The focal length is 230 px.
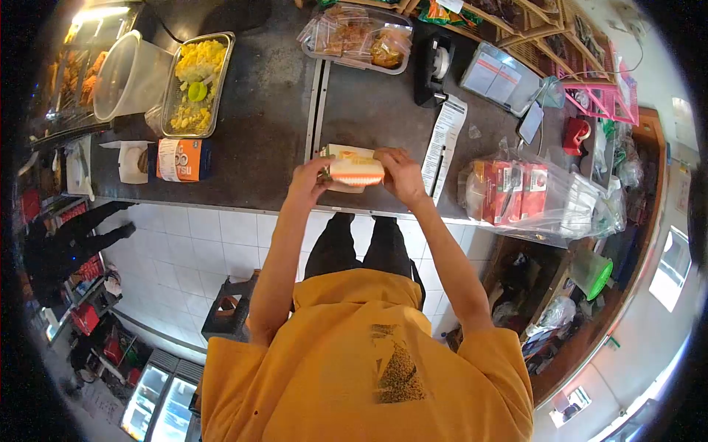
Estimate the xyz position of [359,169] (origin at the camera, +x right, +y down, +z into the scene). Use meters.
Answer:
(-0.002, -0.102, 0.453)

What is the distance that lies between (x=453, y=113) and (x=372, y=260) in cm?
51.4

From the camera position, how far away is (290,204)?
16.02 inches

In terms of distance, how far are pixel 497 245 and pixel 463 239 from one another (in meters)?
0.39

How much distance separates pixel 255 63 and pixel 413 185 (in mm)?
518

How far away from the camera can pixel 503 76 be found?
1.482ft

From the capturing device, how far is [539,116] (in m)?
0.56

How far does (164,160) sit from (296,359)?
0.59 m

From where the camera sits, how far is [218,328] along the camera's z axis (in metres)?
0.97

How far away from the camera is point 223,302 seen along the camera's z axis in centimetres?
134.5

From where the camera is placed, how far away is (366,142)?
56.6cm

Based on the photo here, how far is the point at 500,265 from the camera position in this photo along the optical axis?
1.65m

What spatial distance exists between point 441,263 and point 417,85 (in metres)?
0.47

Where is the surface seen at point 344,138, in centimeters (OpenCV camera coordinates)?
(-4.0, -20.9, 55.9)

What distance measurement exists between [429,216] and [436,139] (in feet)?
0.82

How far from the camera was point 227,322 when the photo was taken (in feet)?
3.34

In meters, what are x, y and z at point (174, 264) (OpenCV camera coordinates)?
(-1.609, 0.388, 1.445)

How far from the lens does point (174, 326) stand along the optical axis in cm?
144.9
